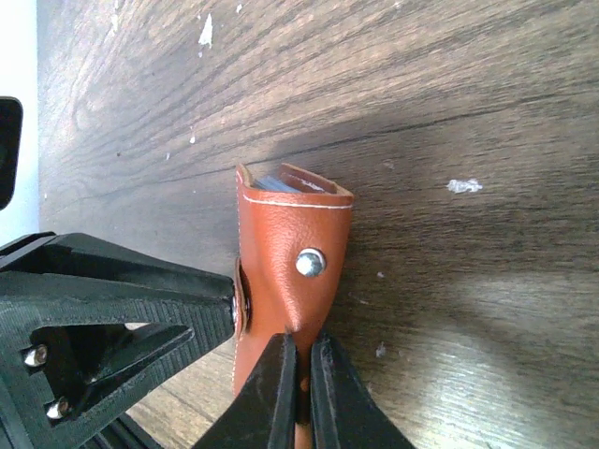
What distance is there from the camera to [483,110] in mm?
99

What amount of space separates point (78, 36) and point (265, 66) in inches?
13.65

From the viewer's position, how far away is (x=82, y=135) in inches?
14.96

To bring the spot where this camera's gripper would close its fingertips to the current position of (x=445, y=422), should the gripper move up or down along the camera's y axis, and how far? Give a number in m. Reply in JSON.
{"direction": "down", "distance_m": 0.024}

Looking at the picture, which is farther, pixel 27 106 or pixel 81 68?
pixel 27 106

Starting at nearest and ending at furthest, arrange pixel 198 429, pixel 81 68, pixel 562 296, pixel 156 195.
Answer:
pixel 562 296 → pixel 198 429 → pixel 156 195 → pixel 81 68

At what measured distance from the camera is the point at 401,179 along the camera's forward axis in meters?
0.117

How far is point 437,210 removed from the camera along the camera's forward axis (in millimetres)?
108

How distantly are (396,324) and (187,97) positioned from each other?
176mm

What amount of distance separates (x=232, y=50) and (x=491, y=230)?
151 millimetres

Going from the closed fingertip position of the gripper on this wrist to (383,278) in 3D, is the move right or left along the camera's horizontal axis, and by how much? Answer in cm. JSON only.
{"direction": "right", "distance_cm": 2.7}

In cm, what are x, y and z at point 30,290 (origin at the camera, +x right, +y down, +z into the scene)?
(-8.2, 2.0, 11.1)

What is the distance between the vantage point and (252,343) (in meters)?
0.118

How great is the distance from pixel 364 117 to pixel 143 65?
0.684ft

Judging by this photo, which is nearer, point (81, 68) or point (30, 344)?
point (30, 344)

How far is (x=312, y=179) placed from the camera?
11.3cm

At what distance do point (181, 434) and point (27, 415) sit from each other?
0.134 metres

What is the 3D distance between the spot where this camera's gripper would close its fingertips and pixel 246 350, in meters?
0.037

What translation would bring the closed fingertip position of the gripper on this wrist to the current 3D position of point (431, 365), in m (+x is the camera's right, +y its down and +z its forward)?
(0.039, 0.008, 0.015)

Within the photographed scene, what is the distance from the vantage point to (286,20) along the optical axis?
0.155 meters

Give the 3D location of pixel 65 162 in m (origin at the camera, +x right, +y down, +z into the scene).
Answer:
(-0.277, -0.074, 0.433)

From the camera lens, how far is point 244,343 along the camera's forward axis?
12.7 cm

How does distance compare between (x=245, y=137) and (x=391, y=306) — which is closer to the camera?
(x=391, y=306)

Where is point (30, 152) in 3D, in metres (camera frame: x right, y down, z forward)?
(-0.446, -0.119, 0.602)

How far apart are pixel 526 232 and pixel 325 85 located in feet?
0.286

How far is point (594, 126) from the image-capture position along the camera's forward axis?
0.082m

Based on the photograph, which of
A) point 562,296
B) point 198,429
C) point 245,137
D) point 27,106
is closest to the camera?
point 562,296
